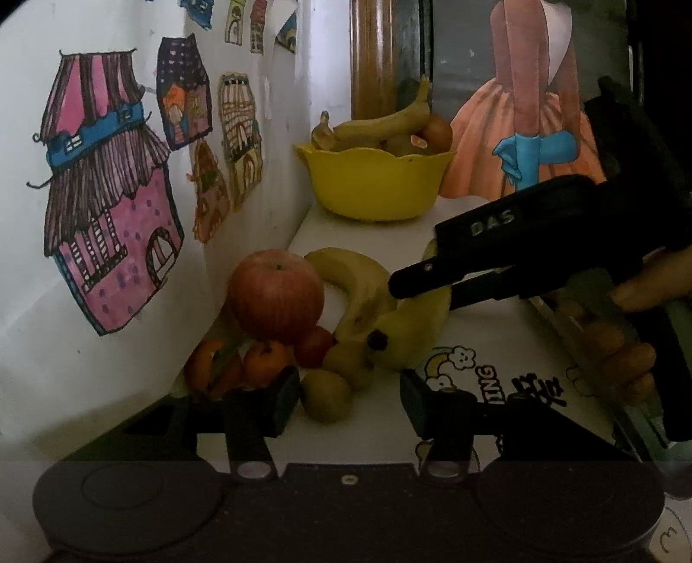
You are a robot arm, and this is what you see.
Taking the point at (199, 546) as the reference, the point at (151, 257) is farther away by 0.089 m.
Taking the red apple located at (277, 294) as the reference, the yellow bowl located at (372, 186) is farther away by 0.166 m.
Taking the point at (95, 182) as the reference, the small red fruit located at (316, 347) is farther away by 0.108 m.
